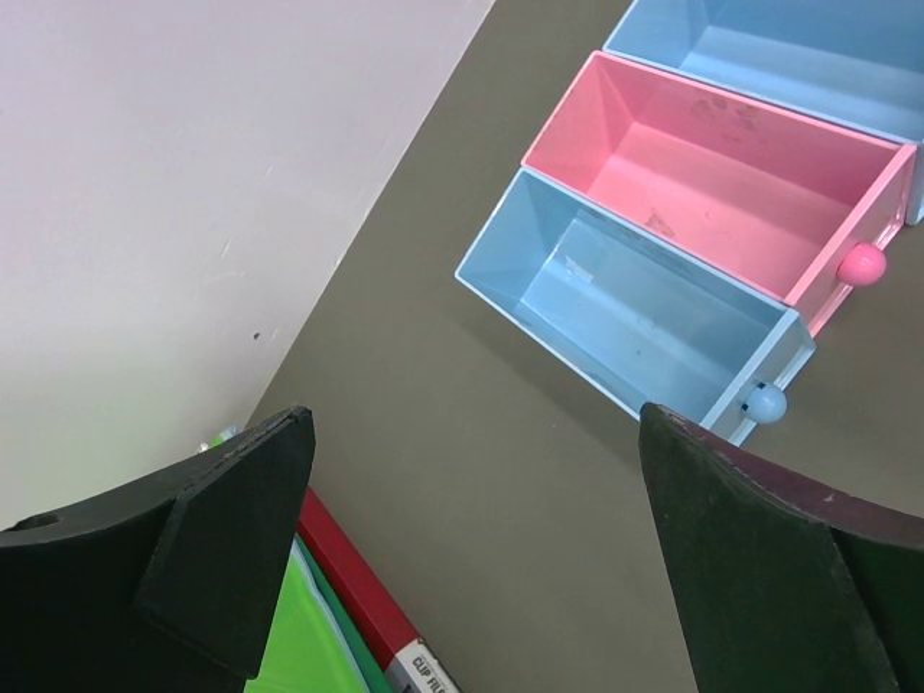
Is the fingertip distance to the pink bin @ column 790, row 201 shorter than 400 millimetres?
Yep.
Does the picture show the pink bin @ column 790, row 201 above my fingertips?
Yep.
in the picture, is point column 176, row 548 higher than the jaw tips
Nope.
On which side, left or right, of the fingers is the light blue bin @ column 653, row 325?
Right.
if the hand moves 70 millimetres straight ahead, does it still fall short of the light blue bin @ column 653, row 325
Yep.
